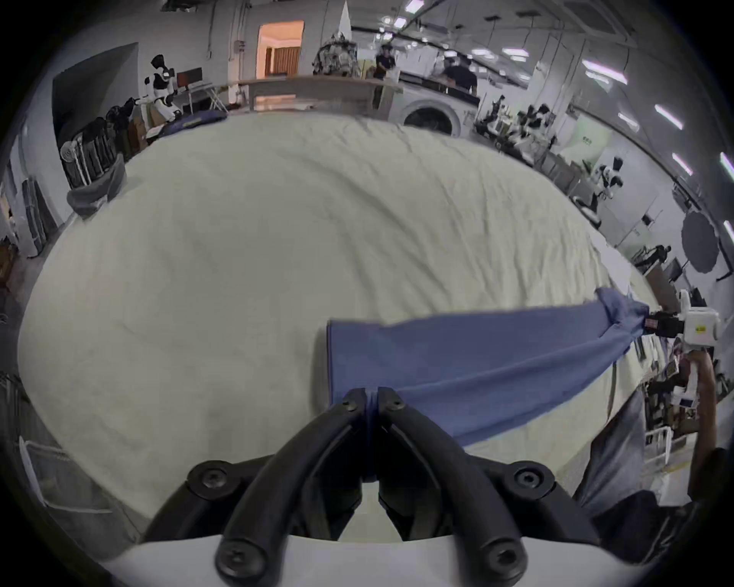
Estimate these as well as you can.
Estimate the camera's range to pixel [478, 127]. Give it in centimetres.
About 454.1cm.

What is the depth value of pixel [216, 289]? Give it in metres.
About 0.179m.

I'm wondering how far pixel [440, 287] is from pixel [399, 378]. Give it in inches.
About 5.0in.

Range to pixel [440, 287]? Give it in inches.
About 9.5in.

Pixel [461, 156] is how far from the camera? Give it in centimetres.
About 56.1cm.

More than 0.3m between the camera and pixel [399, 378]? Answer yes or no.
No.

